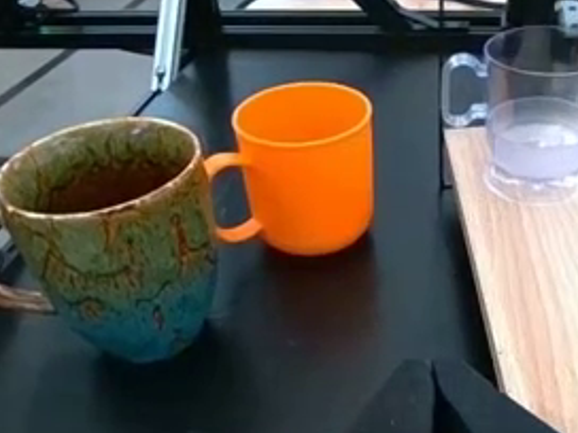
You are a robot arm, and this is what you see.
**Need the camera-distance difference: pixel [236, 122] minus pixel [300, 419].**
8.5 cm

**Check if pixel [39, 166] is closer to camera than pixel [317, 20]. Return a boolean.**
true

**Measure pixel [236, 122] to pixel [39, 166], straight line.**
11.5 cm

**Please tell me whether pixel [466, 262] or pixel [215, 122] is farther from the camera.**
pixel [215, 122]

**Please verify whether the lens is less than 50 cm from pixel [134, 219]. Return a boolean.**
true

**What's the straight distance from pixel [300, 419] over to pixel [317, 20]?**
54.6 cm

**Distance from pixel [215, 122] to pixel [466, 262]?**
29.9 cm

